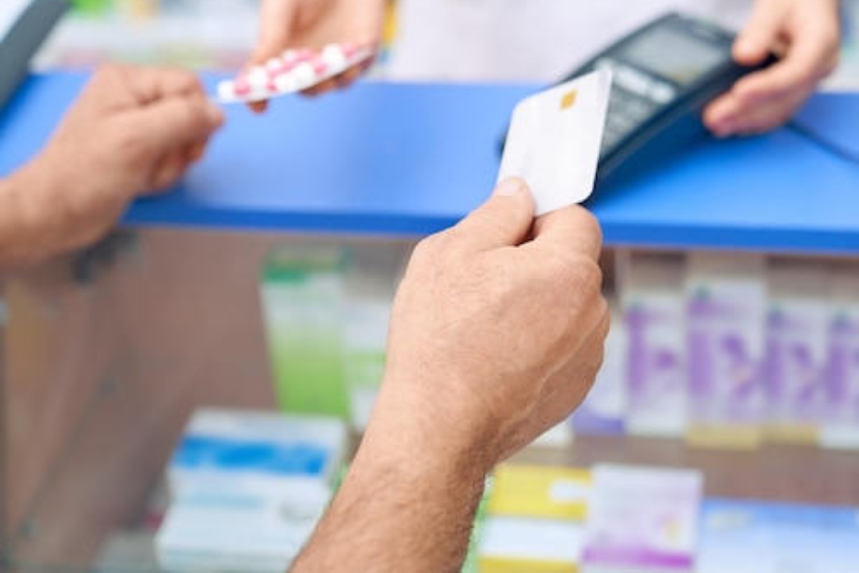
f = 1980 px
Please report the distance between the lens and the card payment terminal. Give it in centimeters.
118.8 centimetres
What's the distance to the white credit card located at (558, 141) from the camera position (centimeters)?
108.9 centimetres
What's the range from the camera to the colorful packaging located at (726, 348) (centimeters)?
122.2 centimetres
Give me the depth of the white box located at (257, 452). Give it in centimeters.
127.5 centimetres
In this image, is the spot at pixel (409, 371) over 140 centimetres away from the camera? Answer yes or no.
no
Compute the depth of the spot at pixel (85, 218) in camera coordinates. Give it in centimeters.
117.5 centimetres
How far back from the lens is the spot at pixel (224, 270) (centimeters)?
132.2 centimetres
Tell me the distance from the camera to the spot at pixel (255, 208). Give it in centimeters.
117.6 centimetres
